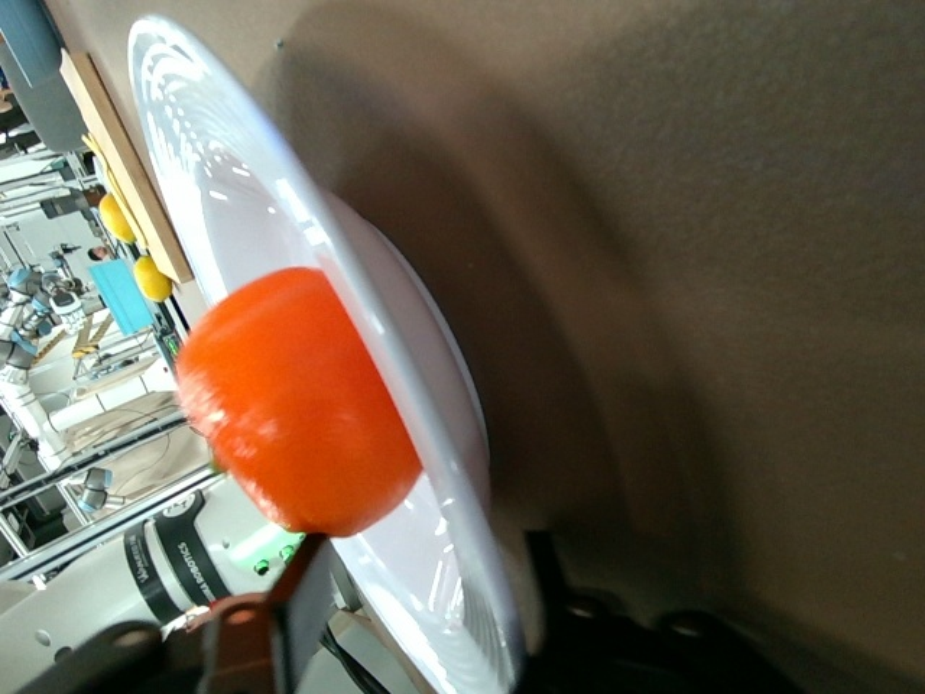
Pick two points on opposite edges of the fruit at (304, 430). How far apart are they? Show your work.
Physical size ≈ 7.0 cm
Opposite edges: (228, 296), (360, 529)
Size in pixels = sqrt((360 - 228)^2 + (529 - 296)^2) = 268 px
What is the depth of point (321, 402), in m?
0.129
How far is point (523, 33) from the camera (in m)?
0.083
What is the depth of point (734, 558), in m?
0.093
